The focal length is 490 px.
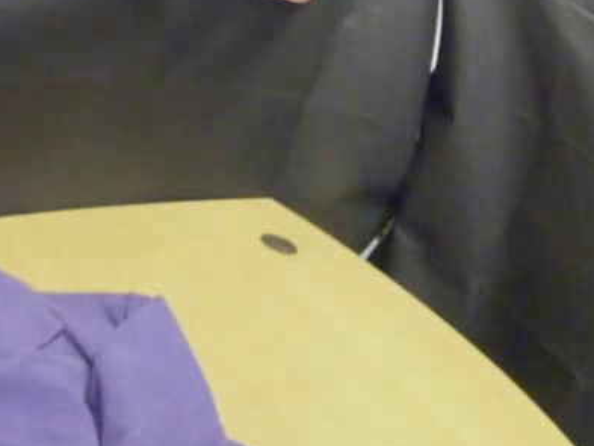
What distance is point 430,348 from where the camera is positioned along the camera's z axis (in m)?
0.61

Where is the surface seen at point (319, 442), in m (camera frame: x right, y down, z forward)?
(0.032, 0.186, 0.352)

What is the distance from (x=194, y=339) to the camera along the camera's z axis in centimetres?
41.6

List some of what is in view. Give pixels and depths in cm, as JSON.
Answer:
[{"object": "light wooden tabletop", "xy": [361, 365], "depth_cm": 49.7}]

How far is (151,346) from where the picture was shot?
32.4 cm

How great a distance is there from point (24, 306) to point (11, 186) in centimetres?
23.2

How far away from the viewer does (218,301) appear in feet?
1.64

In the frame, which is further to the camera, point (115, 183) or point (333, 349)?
point (115, 183)

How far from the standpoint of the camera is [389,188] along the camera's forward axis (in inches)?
39.97

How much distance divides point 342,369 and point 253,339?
0.328ft

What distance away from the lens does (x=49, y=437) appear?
19.2 cm

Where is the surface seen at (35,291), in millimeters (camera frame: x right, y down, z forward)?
(-231, 66, 379)

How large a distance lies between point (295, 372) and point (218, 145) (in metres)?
0.44

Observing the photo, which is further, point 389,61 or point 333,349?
point 389,61

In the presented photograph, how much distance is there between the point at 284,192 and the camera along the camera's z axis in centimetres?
92.2

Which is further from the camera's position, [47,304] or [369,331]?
[369,331]

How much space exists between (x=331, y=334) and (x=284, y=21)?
53.9 centimetres

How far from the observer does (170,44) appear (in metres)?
0.58
